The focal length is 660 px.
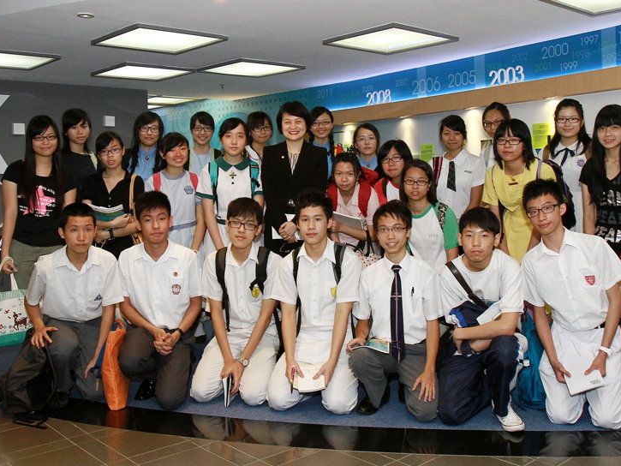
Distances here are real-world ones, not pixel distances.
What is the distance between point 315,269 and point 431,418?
3.77 ft

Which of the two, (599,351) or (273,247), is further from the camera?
(273,247)

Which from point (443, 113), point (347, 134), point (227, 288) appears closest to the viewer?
point (227, 288)

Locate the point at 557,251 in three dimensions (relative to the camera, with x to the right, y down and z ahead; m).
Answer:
(1.47, 0.11, 4.01)

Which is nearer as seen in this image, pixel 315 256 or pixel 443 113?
pixel 315 256

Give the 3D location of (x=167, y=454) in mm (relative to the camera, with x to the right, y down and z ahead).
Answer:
(-766, 1185, 3499)

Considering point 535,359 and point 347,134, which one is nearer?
point 535,359

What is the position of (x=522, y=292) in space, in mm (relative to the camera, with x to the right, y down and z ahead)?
(1255, 354, 3988)

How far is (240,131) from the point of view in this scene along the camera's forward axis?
16.3 ft

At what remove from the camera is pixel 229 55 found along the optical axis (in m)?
6.89

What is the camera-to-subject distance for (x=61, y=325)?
170 inches

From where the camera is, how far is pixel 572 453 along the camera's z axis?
350cm

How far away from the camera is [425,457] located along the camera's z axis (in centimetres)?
345

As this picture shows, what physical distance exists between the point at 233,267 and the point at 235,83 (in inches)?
198

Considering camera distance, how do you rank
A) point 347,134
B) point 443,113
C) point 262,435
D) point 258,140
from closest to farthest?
point 262,435
point 258,140
point 443,113
point 347,134

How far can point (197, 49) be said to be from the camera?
6493mm

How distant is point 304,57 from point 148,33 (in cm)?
201

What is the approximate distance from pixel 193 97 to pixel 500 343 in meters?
7.66

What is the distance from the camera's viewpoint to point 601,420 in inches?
151

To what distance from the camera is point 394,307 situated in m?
4.14

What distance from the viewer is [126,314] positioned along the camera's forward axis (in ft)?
14.5

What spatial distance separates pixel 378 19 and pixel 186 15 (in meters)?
1.59

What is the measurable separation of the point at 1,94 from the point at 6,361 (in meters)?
3.85
